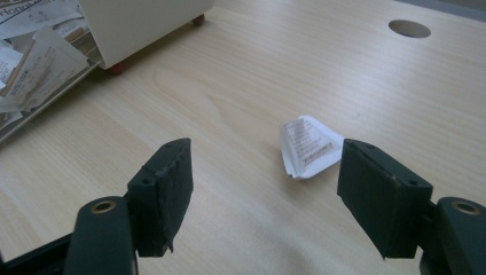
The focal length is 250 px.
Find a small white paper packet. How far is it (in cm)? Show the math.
Location: (311, 143)
Opposite edges: (298, 118), (321, 169)
Span in the image = sqrt((321 - 298)^2 + (169 - 118)^2) = 56 px
Real span: about 3.9 cm
Distance from the camera = focal length * real span / span in the image = 250 * 3.9 / 56 = 17.4 cm
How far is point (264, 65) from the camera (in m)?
0.253
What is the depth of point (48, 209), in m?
0.151
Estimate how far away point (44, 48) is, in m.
0.171
